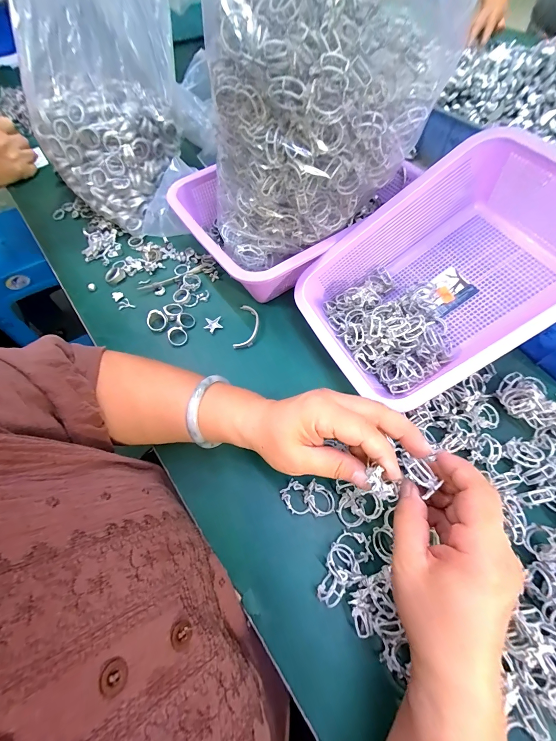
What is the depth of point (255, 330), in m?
0.38
